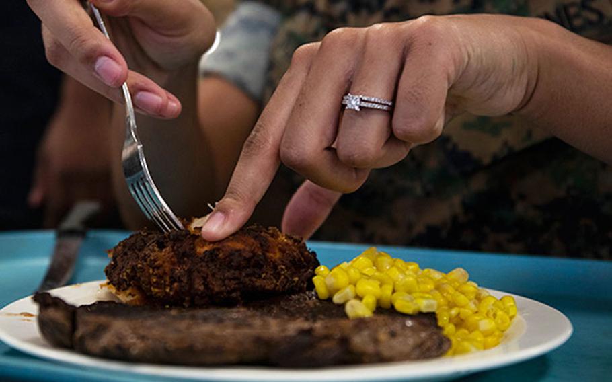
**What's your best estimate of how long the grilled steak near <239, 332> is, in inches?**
5.8 inches

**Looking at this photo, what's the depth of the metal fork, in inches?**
19.7 inches

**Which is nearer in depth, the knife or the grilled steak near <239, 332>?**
the grilled steak

